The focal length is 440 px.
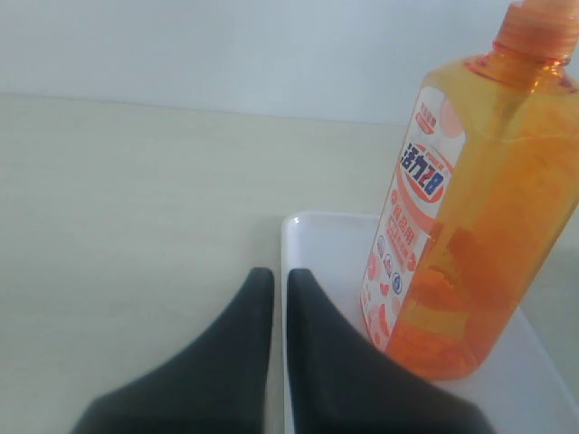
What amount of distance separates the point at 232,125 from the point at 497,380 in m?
0.468

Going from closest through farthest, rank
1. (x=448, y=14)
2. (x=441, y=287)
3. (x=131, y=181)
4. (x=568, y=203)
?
(x=568, y=203), (x=441, y=287), (x=131, y=181), (x=448, y=14)

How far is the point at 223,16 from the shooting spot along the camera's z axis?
0.603 meters

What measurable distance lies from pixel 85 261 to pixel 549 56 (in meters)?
0.363

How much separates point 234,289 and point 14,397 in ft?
0.534

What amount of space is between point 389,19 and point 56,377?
1.830 feet

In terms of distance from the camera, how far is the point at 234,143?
0.605m

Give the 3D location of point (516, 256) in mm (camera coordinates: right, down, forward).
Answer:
(120, 31, 236)

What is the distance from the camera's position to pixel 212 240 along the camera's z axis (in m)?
0.424

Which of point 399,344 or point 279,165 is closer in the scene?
point 399,344

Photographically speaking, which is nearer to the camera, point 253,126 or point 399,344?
point 399,344

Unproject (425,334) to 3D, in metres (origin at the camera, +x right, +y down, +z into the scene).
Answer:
(0.087, 0.087, 0.283)

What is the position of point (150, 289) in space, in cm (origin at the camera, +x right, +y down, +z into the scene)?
(-11.1, 7.6, 36.4)

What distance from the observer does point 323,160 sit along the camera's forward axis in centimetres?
58.5

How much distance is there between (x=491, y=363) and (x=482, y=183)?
18.3cm

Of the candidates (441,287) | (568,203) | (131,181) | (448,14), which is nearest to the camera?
(568,203)

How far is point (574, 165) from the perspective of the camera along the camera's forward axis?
0.667ft

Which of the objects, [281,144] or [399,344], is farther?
[281,144]

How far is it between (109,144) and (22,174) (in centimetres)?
10.9

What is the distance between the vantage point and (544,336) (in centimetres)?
35.8

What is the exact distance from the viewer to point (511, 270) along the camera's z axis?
0.242m

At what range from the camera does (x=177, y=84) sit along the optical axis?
65.9cm

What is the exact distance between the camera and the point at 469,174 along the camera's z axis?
0.702ft
